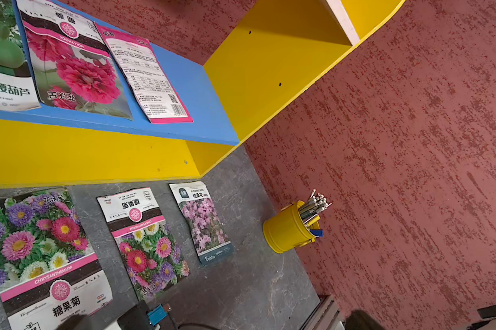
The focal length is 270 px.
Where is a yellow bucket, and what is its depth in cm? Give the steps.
Pixel: (287, 233)
Edges: (264, 236), (303, 222)
Size in pixels = √((303 − 264)² + (236 − 222)²) = 41 px
Real size ≈ 10.9 cm
Depth = focal length × real size / size in pixels = 270 × 10.9 / 41 = 71.8 cm
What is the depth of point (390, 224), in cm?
70.2
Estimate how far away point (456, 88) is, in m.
0.614
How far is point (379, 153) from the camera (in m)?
0.711
